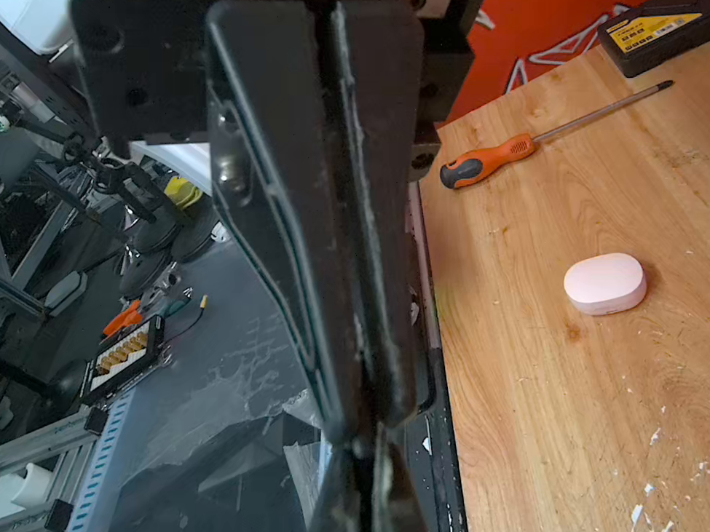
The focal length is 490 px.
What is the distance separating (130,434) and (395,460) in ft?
2.175

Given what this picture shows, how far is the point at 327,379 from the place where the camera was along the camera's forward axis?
0.309 ft

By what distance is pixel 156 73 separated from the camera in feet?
0.359

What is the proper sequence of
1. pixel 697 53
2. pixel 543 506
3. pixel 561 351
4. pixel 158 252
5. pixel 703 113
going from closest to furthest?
pixel 543 506, pixel 561 351, pixel 703 113, pixel 697 53, pixel 158 252

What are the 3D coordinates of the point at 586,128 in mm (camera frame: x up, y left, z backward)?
(144, -258, -522)

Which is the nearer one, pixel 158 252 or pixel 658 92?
pixel 658 92

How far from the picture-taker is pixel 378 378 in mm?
98

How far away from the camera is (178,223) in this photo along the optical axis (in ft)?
2.965

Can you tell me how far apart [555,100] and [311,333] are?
0.580 meters

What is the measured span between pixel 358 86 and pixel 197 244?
2.582 ft

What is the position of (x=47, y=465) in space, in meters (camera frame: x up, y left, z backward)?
(-0.251, 0.424, -0.731)

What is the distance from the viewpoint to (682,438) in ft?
1.094

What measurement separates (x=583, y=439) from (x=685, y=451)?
0.062 metres

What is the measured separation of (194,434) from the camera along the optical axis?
1.965ft

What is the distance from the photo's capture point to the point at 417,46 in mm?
104

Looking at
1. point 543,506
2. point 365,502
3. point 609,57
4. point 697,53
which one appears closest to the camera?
point 365,502

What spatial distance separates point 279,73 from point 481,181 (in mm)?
505

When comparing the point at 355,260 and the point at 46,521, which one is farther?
the point at 46,521

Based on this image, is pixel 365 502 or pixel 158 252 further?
pixel 158 252

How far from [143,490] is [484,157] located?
0.526m

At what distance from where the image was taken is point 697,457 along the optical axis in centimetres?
32.4

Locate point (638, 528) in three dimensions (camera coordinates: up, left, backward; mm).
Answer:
(-150, -178, -324)

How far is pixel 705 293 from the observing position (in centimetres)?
36.9
